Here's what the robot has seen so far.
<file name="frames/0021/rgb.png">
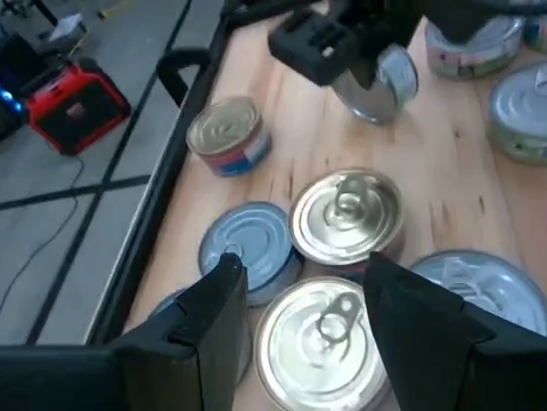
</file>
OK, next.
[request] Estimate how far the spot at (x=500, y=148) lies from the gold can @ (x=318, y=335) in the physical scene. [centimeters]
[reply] 21.3 centimetres
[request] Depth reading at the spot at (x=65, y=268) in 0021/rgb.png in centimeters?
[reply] 176.5 centimetres
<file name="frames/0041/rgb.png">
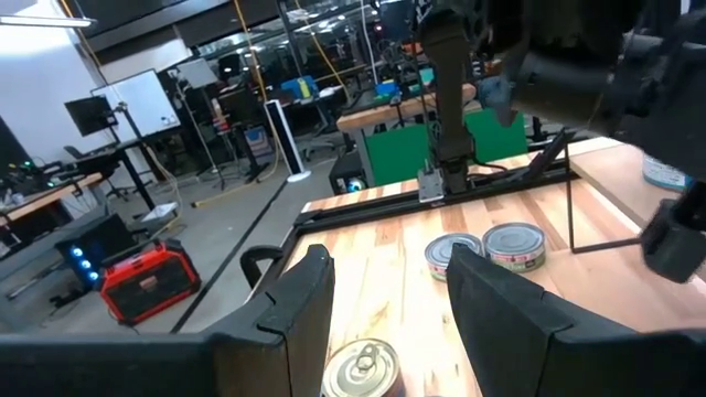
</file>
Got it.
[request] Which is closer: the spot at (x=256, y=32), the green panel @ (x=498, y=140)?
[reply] the green panel @ (x=498, y=140)
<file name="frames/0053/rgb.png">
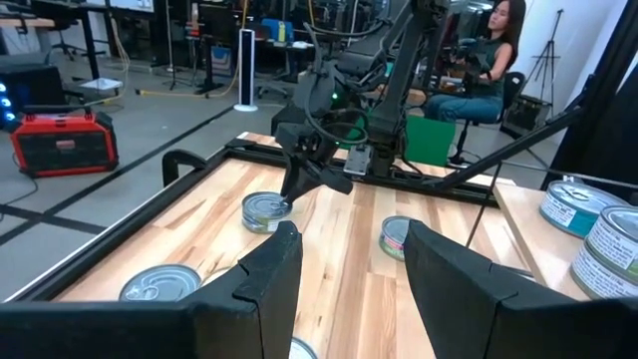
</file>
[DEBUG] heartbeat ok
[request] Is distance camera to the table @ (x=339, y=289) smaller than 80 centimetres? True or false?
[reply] true
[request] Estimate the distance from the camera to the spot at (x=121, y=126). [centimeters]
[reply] 309.4 centimetres
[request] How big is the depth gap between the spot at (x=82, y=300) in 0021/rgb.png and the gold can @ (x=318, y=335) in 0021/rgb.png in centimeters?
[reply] 136.5 centimetres
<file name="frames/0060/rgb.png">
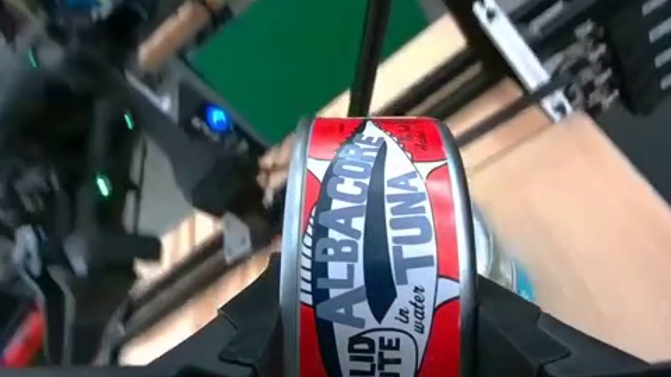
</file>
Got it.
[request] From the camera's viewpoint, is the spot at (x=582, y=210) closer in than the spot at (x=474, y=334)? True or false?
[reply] false
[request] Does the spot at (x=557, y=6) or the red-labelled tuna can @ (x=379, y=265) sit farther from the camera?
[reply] the spot at (x=557, y=6)
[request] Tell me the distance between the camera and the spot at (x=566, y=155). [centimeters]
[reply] 27.0 centimetres
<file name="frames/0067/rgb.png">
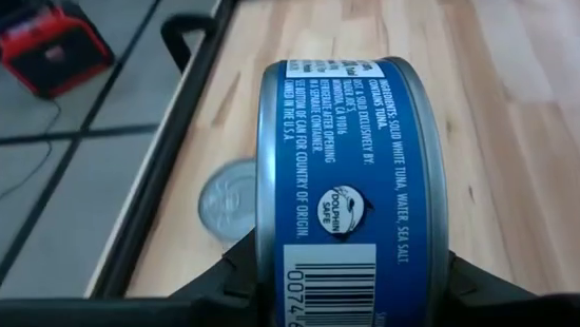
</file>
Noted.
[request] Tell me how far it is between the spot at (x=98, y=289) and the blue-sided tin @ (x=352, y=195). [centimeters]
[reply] 33.3 centimetres
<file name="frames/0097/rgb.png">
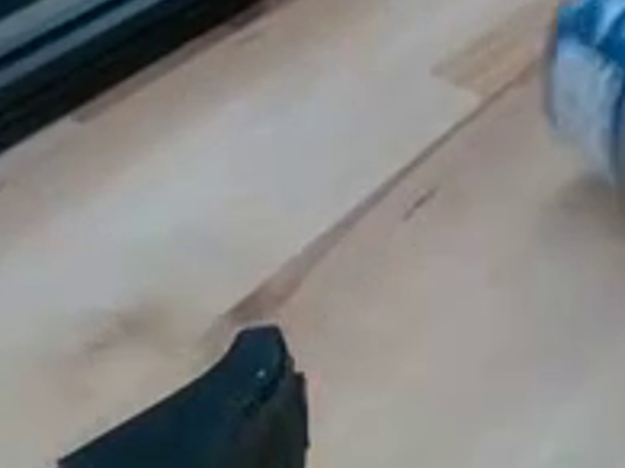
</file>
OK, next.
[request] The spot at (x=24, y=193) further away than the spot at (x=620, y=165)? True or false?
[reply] true
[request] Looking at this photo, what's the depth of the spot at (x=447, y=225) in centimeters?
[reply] 29.2 centimetres
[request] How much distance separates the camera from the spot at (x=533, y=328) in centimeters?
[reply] 26.2 centimetres
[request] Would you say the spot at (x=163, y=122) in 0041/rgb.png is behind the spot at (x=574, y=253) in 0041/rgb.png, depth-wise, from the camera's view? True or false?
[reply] true
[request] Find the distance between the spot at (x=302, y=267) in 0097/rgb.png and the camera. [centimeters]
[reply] 28.5 centimetres
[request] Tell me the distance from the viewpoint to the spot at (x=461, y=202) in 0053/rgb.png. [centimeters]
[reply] 72.2 centimetres
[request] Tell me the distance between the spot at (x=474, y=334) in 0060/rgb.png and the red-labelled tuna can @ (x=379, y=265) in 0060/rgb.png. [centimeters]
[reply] 2.0 centimetres
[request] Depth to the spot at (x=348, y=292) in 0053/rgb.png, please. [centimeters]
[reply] 44.3 centimetres
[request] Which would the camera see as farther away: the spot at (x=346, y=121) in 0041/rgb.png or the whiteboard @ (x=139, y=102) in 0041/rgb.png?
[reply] the whiteboard @ (x=139, y=102) in 0041/rgb.png
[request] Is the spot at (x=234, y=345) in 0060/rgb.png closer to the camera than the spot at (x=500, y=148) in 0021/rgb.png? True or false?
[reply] true
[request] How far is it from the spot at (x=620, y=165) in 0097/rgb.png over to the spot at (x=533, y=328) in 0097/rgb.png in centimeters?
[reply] 4.7 centimetres
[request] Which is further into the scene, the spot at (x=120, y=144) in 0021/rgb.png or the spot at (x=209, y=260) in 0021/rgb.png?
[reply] the spot at (x=120, y=144) in 0021/rgb.png
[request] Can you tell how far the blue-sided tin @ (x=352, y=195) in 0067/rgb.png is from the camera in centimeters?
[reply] 6.7 centimetres
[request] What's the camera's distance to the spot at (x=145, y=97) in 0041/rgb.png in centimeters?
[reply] 409.5 centimetres
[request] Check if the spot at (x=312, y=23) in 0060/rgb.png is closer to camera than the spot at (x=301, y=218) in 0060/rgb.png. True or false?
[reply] false
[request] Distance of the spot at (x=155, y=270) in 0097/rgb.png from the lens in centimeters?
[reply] 28.9 centimetres
